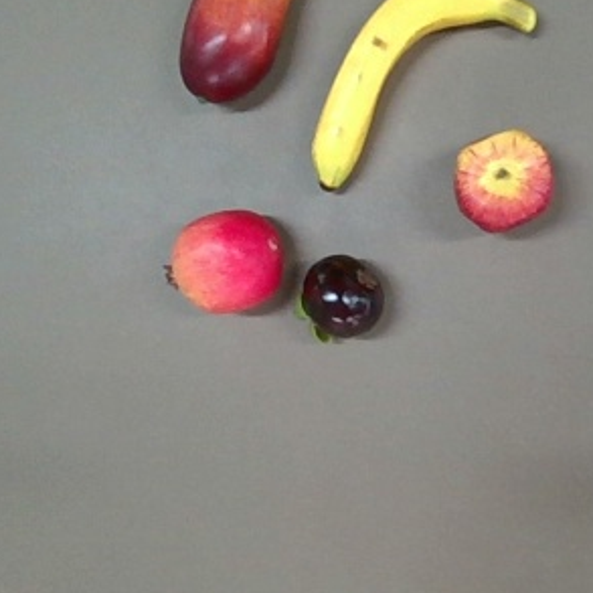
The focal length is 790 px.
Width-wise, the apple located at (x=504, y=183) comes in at 67mm.
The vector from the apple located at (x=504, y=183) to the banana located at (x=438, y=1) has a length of 139mm.
